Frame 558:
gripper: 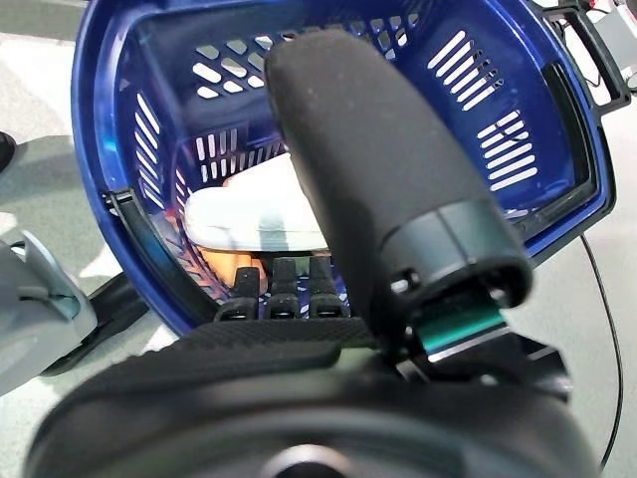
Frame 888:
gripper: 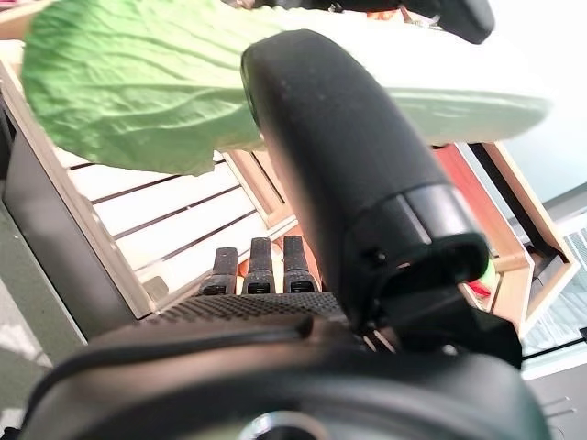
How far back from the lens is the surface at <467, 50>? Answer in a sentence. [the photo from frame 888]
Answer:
That's 16.8cm.
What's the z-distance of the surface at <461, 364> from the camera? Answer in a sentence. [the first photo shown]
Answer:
That's 5.5cm.
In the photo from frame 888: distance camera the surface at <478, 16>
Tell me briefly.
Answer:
16.3cm from the camera.
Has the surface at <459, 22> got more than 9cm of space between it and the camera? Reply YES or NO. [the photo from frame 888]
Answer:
YES
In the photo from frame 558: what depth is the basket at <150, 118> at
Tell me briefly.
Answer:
Roughly 26.6cm from the viewpoint.
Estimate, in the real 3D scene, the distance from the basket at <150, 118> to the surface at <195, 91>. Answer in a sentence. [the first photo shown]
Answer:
It's about 6.0cm.
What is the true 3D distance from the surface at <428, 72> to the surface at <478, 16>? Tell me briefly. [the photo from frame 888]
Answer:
approx 4.9cm
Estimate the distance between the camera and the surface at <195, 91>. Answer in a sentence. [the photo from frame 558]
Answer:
The camera is 30.2cm from the surface at <195, 91>.
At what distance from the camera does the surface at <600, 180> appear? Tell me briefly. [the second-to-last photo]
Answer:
About 29.1cm.
